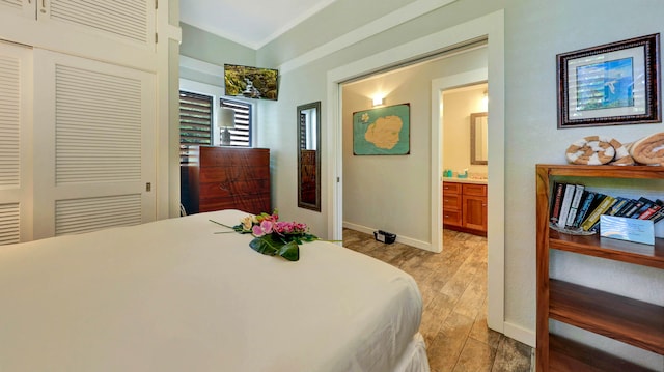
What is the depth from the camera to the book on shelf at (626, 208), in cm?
123.4
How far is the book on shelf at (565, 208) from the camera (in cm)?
138.2
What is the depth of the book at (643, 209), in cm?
119.6
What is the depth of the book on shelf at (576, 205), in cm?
136.2
